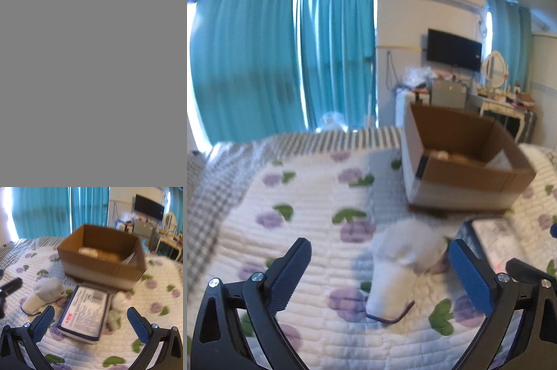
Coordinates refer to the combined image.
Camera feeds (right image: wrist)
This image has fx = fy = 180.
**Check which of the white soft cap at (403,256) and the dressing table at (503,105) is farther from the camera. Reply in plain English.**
The farther one is the dressing table.

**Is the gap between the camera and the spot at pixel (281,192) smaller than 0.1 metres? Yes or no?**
No

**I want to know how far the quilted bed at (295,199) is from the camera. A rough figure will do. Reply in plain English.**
Close to 0.28 metres.

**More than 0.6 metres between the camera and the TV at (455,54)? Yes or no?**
Yes

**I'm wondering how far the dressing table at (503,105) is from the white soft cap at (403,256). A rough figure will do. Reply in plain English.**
~2.16 metres

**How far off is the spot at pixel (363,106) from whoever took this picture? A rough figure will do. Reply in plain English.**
It's 2.01 metres away.

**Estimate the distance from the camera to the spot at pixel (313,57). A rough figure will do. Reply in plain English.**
Somewhere near 1.57 metres.

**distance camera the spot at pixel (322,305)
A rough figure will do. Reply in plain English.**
Roughly 0.15 metres from the viewpoint.

